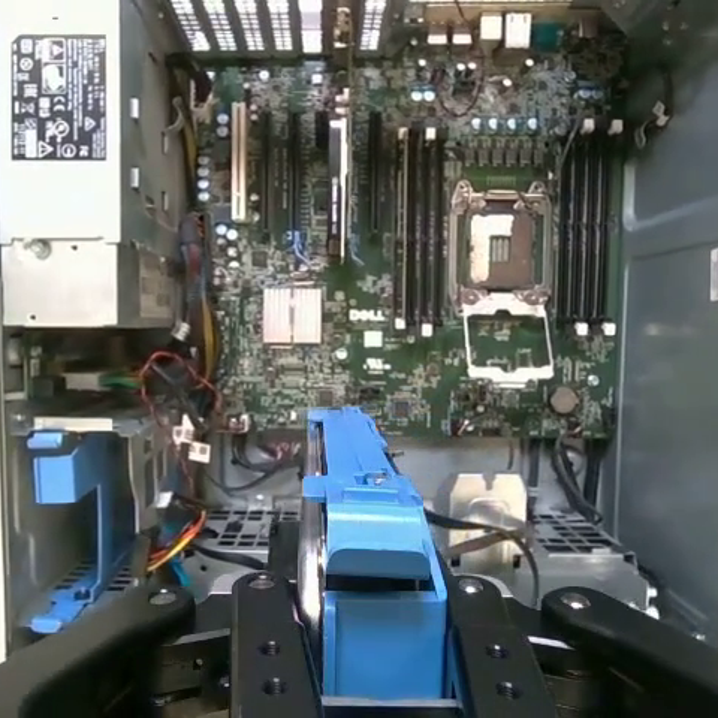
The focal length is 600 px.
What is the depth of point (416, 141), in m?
0.441
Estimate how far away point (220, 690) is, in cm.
10.3
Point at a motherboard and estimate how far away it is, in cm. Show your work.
Pixel: (412, 208)
Opposite edges: (409, 43), (412, 435)
Size in the image = √((412 − 409)² + (435 − 43)²) = 392 px
Real size ≈ 29.6 cm
Distance = focal length × real size / size in the image = 600 × 29.6 / 392 = 45.3 cm
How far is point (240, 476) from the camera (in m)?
0.479
